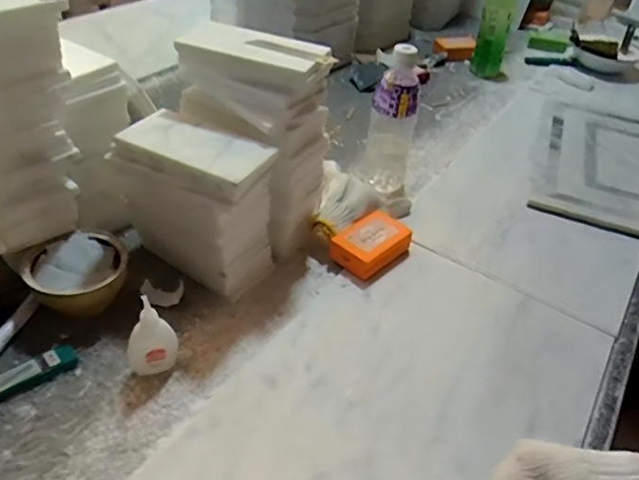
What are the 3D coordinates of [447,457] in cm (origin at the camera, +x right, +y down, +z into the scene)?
(11.3, 19.0, 48.9)

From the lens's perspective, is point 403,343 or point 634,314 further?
point 634,314

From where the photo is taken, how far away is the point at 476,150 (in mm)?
936

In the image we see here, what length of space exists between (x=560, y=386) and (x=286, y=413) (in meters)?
0.28

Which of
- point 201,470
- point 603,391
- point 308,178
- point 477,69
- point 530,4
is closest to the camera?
point 201,470

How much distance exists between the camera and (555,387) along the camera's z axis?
1.845ft

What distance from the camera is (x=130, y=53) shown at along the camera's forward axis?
4.067 feet

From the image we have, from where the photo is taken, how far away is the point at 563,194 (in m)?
0.81

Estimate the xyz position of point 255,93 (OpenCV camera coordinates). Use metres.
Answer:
(-0.068, -0.155, 0.593)

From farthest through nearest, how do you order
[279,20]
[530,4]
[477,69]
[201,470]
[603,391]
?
[530,4] → [477,69] → [279,20] → [603,391] → [201,470]

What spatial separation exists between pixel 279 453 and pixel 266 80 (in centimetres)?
36.2

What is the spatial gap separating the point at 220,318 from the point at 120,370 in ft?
0.37

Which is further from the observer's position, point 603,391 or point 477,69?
point 477,69

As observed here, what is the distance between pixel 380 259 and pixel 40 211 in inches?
14.86

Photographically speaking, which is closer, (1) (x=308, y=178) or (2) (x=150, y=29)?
(1) (x=308, y=178)

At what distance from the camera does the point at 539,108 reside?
1.10 meters

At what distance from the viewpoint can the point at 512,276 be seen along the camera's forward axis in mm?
698

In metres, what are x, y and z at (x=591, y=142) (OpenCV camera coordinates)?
(0.481, -0.173, 0.974)

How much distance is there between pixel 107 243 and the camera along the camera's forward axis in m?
0.63

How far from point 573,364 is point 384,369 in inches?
8.17

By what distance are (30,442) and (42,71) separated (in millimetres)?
331

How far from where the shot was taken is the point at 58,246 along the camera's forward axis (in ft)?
1.99

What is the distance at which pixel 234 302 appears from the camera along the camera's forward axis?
633 mm
